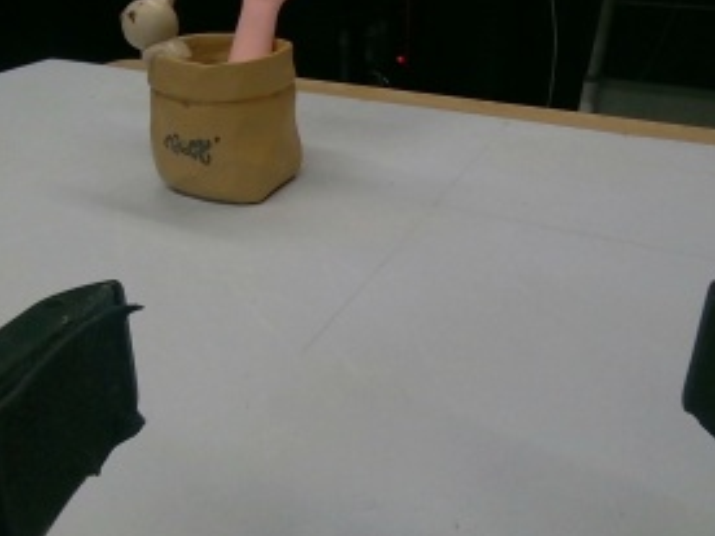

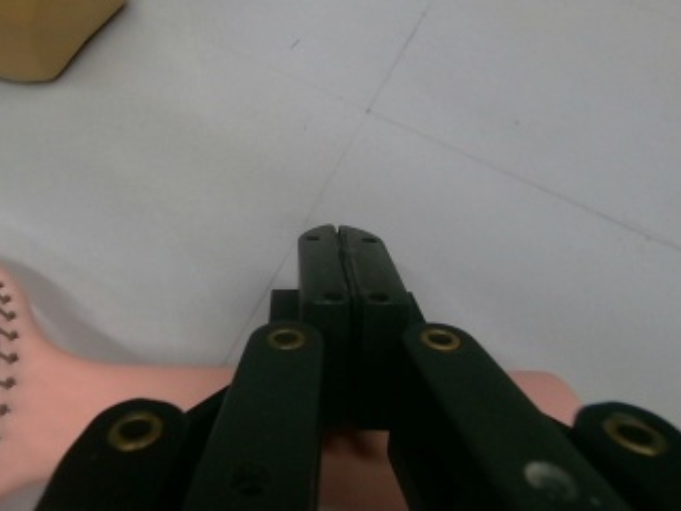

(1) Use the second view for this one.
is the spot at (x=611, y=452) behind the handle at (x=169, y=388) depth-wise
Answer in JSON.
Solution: {"value": false}
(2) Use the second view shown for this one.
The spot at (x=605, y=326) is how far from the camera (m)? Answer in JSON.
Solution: {"value_m": 0.129}
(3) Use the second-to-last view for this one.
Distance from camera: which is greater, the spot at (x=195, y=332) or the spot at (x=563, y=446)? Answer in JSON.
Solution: {"value": "spot at (x=195, y=332)"}
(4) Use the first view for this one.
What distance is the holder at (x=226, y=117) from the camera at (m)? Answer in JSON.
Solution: {"value_m": 0.285}
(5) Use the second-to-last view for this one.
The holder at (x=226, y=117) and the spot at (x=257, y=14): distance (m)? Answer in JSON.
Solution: {"value_m": 0.067}
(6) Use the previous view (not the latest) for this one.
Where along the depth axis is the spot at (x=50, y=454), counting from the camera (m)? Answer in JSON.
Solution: {"value_m": 0.067}
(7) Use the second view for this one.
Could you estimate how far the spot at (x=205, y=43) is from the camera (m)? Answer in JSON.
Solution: {"value_m": 0.147}
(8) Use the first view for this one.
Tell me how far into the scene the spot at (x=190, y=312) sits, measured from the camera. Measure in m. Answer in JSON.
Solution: {"value_m": 0.233}
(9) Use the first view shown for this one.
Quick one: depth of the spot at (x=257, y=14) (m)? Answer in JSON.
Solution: {"value_m": 0.307}
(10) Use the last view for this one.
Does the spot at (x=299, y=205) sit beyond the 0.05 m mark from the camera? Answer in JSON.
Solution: {"value": true}
